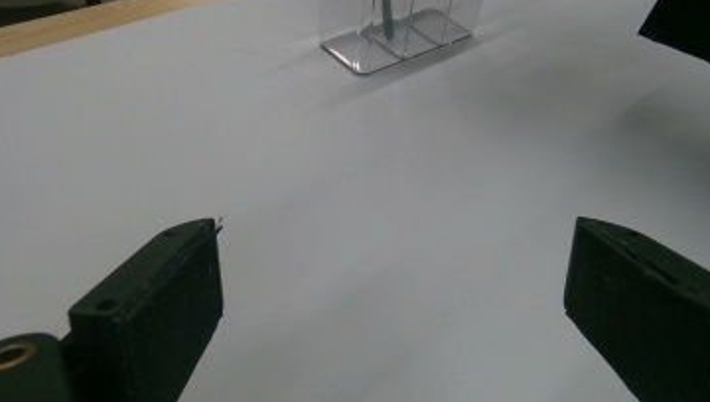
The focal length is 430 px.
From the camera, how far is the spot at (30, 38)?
It's about 375 millimetres away.
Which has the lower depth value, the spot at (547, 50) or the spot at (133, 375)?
the spot at (133, 375)
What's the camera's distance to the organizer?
The organizer sits about 316 millimetres away.
